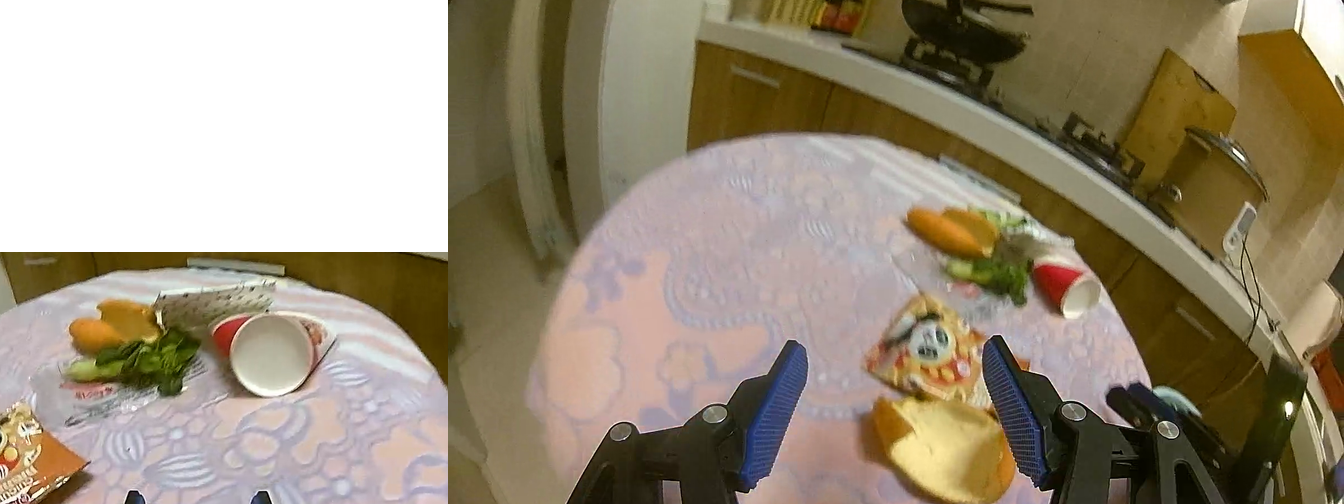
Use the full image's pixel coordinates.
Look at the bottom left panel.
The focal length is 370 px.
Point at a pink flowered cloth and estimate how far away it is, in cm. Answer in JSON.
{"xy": [351, 482], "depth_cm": 16.9}
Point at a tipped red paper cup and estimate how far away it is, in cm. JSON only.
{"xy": [273, 353], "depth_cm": 21.5}
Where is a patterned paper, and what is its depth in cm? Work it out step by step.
Pixel: (213, 302)
Opposite edges: (161, 319), (270, 306)
Apparent span = √((270 − 161)² + (319 − 306)²) = 110 px
Real span ≈ 8.2 cm
Distance = focal length × real span ÷ apparent span = 370 × 8.2 ÷ 110 = 27.6 cm
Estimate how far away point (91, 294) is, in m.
0.430
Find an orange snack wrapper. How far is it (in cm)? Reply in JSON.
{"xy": [9, 473], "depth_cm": 19.3}
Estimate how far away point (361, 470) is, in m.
0.174
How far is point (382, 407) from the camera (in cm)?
20.5
